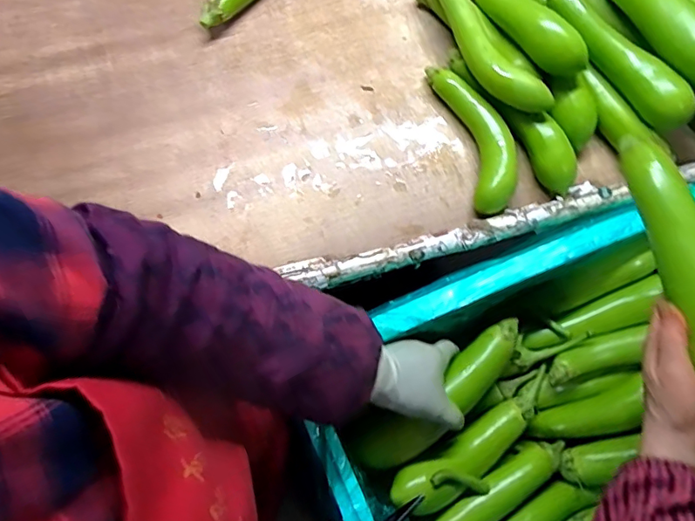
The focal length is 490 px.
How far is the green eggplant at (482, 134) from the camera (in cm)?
60.4
